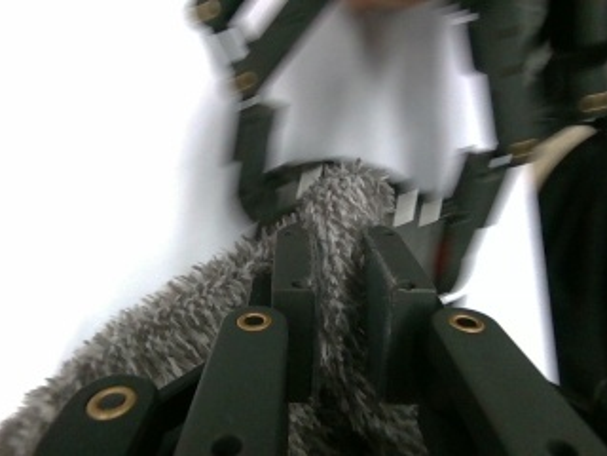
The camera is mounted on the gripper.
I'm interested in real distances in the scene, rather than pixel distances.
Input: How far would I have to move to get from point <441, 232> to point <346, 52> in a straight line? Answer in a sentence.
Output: It's about 11.1 centimeters.
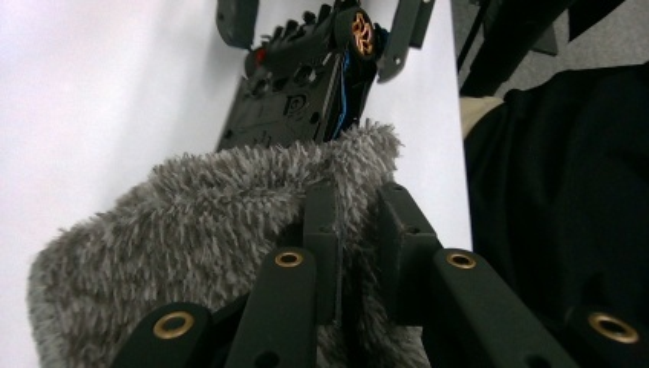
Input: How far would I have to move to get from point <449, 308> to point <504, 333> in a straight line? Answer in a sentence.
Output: It's about 1.2 centimeters.
